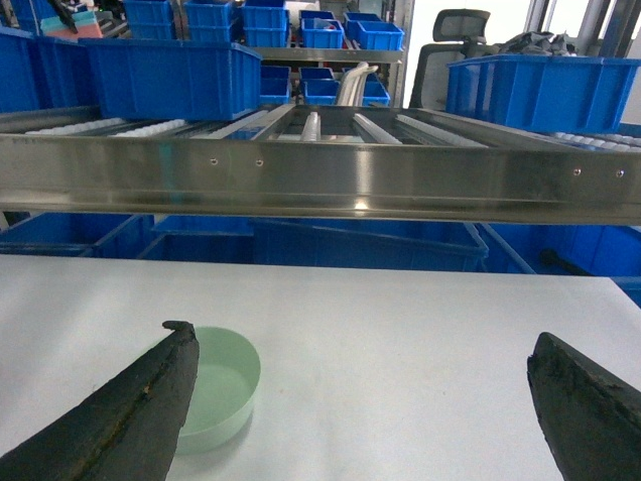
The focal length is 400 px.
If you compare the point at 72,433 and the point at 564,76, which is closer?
the point at 72,433

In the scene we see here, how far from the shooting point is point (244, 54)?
103.7 cm

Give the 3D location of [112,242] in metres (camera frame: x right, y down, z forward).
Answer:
(-0.651, 0.007, 1.270)

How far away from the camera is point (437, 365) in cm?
43.7

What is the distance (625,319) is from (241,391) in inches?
19.72

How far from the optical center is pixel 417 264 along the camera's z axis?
0.816 meters

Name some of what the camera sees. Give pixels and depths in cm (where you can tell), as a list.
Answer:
- office chair (445, 44)
- bowl (221, 383): 40.2 cm

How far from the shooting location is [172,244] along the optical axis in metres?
1.307

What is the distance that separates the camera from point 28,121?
797 mm

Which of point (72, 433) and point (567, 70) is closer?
point (72, 433)

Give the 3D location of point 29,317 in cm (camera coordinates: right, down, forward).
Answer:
(-35.0, 9.2, 48.7)

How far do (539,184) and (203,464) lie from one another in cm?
52.0

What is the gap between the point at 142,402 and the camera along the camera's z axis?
7.4cm

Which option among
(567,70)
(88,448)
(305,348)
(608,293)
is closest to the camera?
(88,448)

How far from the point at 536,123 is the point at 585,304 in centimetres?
63.5

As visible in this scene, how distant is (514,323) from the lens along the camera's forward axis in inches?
20.00

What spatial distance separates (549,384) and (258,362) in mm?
318

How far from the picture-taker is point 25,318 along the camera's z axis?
0.486 metres
